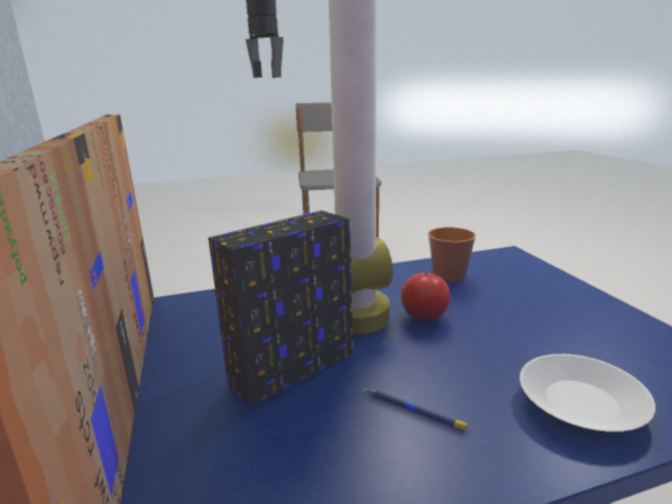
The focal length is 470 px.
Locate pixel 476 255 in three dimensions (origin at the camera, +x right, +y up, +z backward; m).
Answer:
(0.303, -0.008, -0.999)

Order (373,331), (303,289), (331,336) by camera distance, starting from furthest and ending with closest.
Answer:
1. (373,331)
2. (331,336)
3. (303,289)

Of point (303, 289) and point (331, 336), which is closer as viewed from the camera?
point (303, 289)

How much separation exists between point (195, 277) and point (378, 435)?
2171 mm

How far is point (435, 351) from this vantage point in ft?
2.162

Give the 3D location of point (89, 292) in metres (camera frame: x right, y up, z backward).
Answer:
(-0.223, -0.037, -0.438)

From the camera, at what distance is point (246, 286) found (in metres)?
0.517

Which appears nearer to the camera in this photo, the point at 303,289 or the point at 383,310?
the point at 303,289

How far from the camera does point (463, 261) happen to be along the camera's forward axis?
0.860m

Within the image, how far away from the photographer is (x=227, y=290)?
532mm

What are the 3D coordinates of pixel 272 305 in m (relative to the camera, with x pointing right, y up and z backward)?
(-0.073, -0.062, -0.547)

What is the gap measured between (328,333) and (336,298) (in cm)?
4.8

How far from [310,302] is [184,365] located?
209mm

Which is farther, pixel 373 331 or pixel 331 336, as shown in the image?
pixel 373 331

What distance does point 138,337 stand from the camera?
653 mm

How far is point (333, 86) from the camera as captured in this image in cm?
61.5

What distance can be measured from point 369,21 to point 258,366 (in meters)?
0.441

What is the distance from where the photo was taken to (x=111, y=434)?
0.449 metres

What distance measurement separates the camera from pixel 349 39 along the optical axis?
58.1 centimetres

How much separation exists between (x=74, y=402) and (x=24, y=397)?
89 millimetres

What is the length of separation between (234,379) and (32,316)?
314mm

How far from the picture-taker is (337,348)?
0.636 metres

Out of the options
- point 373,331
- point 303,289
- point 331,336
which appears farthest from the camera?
point 373,331
